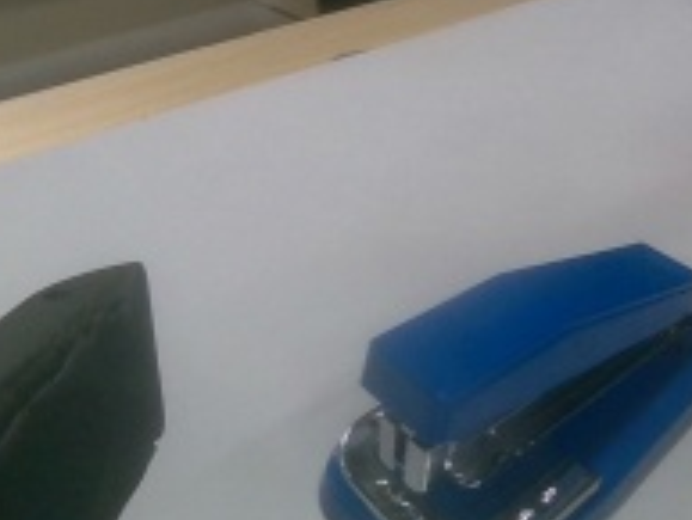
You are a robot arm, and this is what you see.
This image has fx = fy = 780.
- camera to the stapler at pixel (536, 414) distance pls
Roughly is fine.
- I'd estimate 7 in.
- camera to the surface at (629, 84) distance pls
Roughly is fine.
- I'd estimate 16 in.
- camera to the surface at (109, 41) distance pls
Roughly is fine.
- I'd estimate 61 in.
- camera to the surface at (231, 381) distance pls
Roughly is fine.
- I'd estimate 9 in.
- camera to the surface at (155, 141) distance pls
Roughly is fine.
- I'd estimate 14 in.
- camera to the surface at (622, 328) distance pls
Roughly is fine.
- I'd estimate 7 in.
